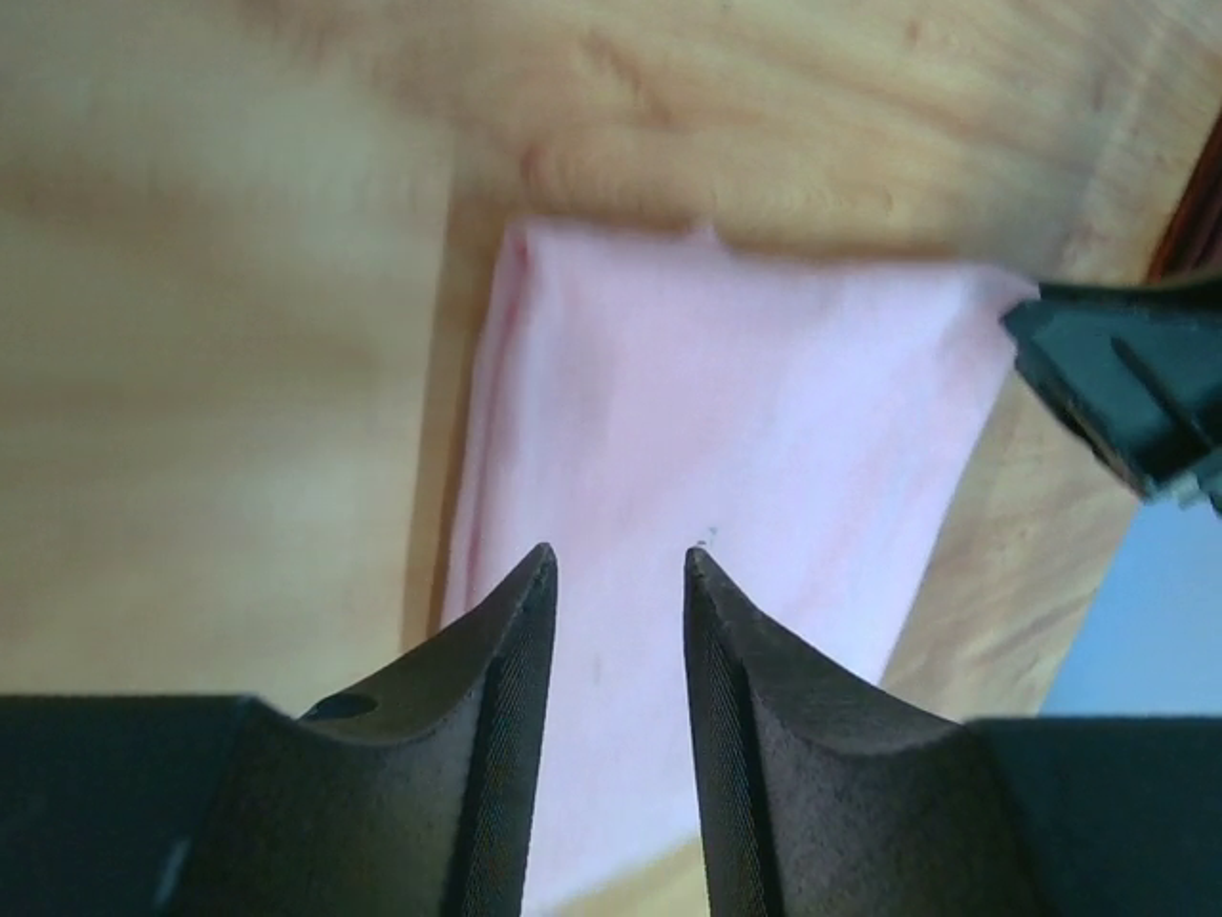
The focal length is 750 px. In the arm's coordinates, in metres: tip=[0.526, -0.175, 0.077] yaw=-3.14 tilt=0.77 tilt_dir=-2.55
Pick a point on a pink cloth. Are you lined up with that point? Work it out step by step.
Pink cloth: at (680, 392)
Spot straight below the gripper: (488, 473)
Gap right in the image: about 0.063 m
Gap up in the image: about 0.007 m
Image right, in the arm's axes = (cos(yaw), sin(yaw)) = (cos(-3.14), sin(-3.14)) = (-1.000, -0.002)
Image up, in the arm's axes = (-sin(yaw), cos(yaw)) = (0.002, -1.000)
Move = gap right * image right + gap up * image up = 0.063 * (-1.000, -0.002) + 0.007 * (0.002, -1.000) = (-0.063, -0.007) m
Target = tip + move = (0.526, -0.175) + (-0.063, -0.007) = (0.463, -0.182) m
Length of the move = sqrt((-0.063)^2 + (-0.007)^2) = 0.063 m
Lined up (within 0.02 m)? 0.063 >= 0.02, so no
